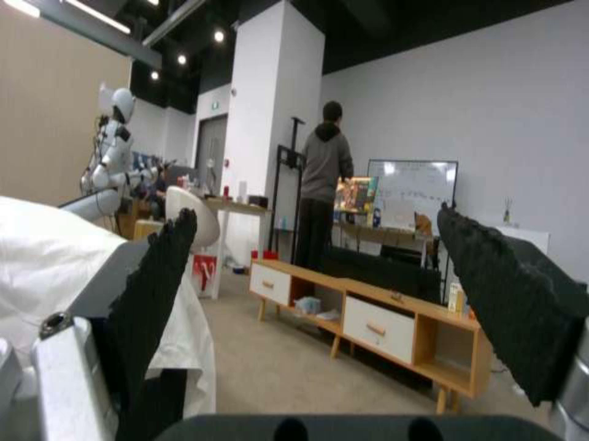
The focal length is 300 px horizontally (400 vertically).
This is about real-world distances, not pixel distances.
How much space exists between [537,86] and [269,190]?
361.6cm

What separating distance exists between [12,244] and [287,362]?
4.896 ft

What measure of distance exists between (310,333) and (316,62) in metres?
3.88

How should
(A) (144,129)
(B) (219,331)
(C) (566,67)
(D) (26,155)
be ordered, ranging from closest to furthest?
1. (B) (219,331)
2. (D) (26,155)
3. (C) (566,67)
4. (A) (144,129)

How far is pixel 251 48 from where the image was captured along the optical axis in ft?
16.27

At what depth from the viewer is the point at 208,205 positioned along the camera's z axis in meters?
2.98

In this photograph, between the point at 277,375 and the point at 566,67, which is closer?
the point at 277,375

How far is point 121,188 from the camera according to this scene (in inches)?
88.62

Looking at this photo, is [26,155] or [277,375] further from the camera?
[26,155]

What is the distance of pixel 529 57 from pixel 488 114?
65.6 centimetres

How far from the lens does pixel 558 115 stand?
3.58 meters

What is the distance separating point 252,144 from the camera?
469.5cm

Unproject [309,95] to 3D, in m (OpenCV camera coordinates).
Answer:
(0.192, -1.530, 5.007)

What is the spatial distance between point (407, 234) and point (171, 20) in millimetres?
5202

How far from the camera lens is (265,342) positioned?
6.671 ft

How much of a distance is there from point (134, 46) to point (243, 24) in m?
2.79

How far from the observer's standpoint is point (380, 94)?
5.25 meters

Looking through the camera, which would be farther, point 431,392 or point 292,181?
point 292,181

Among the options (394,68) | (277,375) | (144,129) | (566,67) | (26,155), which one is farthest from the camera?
(144,129)

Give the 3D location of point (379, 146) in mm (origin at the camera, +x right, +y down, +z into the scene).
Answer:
(1414, -928, 5187)

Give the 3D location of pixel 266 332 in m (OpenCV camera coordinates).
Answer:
(-0.236, 0.650, 2.231)

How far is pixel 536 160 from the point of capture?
368.7cm

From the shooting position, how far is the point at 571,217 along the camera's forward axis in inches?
134.46
